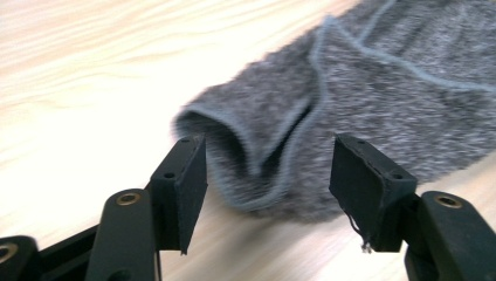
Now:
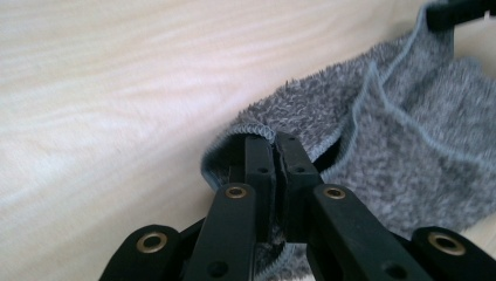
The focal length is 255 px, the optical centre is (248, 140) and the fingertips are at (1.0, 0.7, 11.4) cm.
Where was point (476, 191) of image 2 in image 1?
[485, 119]
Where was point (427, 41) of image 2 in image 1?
out of view
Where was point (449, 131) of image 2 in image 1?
[453, 64]
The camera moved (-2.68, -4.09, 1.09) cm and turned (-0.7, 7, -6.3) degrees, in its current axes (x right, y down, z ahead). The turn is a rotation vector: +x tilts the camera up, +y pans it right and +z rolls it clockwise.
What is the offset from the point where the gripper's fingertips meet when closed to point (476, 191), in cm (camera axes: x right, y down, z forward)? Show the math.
In image 1: (485, 119)
Lens distortion: small
Corrected for the turn = (485, 119) rotated by (0.7, -7, 6.3) degrees = (434, 140)
Disparity in y = 140 - 191 = -51 px
Pixels from centre = 140 - 140 = 0 px
Depth = (focal length · move down - pixels from centre · move ahead) / disparity = (255 · (-4.09) - 0 · 1.09) / (-51) = (-1042.95 - 0) / (-51) = -1042.95 / (-51) = 20.4 cm
Right of the camera ≈ 18.5 cm
Down from the camera ≈ 4.1 cm
From the fingertips = (right, down, depth) - fingertips = (18.5, 4.1, 20.4) - (1.0, 0.7, 11.4) = (17.5, 3.4, 9.0) cm
Would closing now pinch that exact spot? no
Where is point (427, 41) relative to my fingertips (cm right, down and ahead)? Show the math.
In image 1: out of view, so can't triangulate
Estimated depth ≈ 24.1 cm
Right of the camera ≈ 17.2 cm
Down from the camera ≈ -9.5 cm
From the fingertips = (right, down, depth) - fingertips = (17.2, -9.5, 24.1) - (1.0, 0.7, 11.4) = (16.2, -10.2, 12.7) cm
Would closing now pinch that exact spot? no
